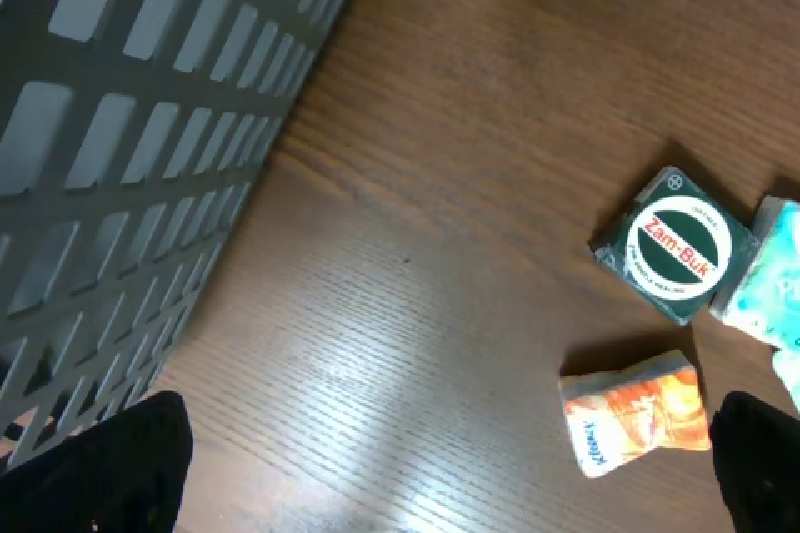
the packet located at <632, 407> approach depth from fingertips: 14.8 cm
sideways alignment to the packet located at <632, 407>: right 10.1 cm
